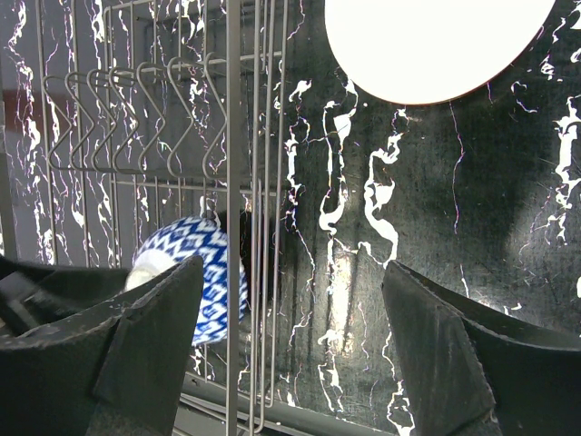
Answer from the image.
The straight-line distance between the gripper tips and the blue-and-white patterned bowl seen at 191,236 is sixteen centimetres.
